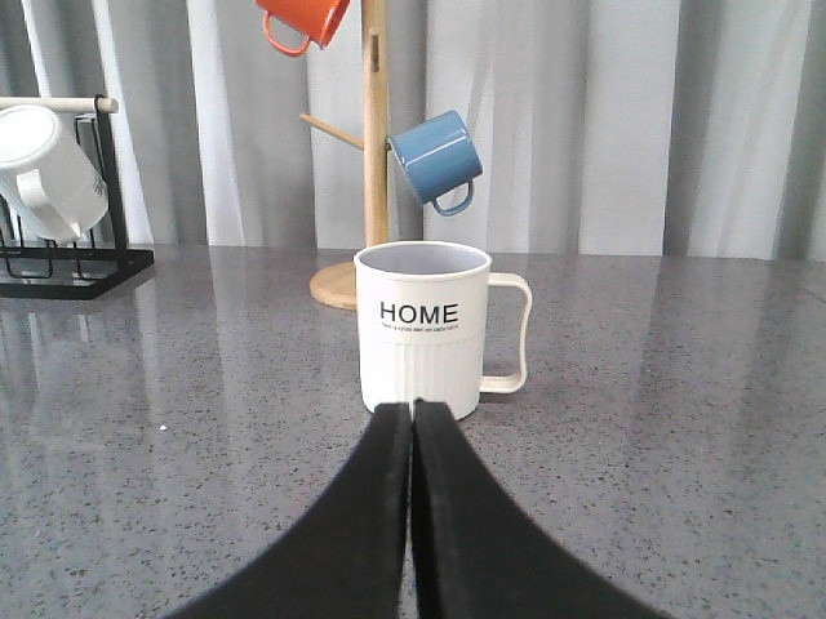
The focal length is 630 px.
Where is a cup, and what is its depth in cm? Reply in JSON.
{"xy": [436, 157], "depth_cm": 56.2}
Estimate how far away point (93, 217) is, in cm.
60.2
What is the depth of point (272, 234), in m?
0.800
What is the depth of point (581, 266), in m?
0.704
